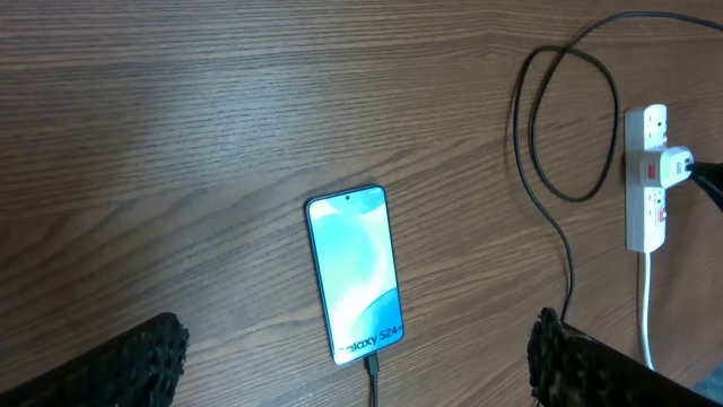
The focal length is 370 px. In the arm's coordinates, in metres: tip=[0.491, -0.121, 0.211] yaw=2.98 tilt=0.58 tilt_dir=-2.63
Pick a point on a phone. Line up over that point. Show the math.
Phone: pixel (347, 215)
Spot straight below the gripper: (235, 219)
Gap right in the image ≈ 0.092 m
Gap up in the image ≈ 0.000 m
Image right, in the arm's axes = (cos(yaw), sin(yaw)) = (cos(2.98), sin(2.98)) = (-0.987, 0.161)
Image up, in the arm's axes = (-sin(yaw), cos(yaw)) = (-0.161, -0.987)
Move = gap right · image right + gap up · image up = 0.092 · (-0.987, 0.161) + 0.000 · (-0.161, -0.987) = (-0.091, 0.015) m
Goal = tip + move = (0.491, -0.121) + (-0.091, 0.015) = (0.400, -0.106) m
Length of the move = √((-0.091)² + 0.015²) = 0.092 m
Already lined up (within 0.02 m)? 0.092 ≥ 0.02, so no
